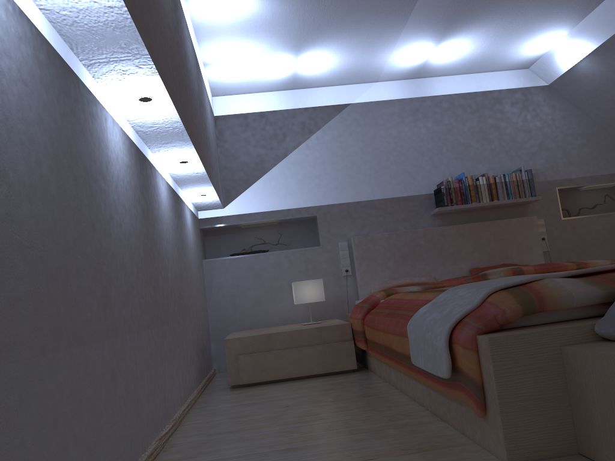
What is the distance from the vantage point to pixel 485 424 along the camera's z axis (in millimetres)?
1638

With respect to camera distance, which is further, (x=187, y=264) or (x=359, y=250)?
(x=359, y=250)

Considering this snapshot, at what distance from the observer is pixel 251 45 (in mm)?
3863

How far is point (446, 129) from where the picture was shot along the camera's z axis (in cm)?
483

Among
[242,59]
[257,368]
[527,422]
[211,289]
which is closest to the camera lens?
[527,422]

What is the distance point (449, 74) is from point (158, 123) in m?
3.33

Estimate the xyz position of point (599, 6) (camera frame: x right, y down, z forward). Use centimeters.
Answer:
(215, -164, 391)

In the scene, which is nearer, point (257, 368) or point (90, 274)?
point (90, 274)

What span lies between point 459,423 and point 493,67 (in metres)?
3.84

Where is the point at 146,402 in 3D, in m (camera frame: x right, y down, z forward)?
(-0.63, 0.67, 2.08)

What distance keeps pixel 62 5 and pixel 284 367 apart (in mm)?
2642

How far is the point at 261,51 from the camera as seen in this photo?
397 centimetres

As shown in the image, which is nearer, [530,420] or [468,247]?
[530,420]

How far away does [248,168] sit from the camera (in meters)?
4.65

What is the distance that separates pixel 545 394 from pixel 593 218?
3836mm

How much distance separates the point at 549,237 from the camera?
4.77 metres

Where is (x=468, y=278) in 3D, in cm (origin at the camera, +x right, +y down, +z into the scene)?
(107, 32, 353)

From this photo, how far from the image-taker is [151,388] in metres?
2.17

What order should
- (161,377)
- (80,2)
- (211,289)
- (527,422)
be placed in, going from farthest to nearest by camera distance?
(211,289), (161,377), (527,422), (80,2)

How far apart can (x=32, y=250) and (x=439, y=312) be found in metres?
1.38

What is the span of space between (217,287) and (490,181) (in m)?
2.51

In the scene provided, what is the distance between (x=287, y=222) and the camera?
4.92m

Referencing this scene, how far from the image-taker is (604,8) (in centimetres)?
390
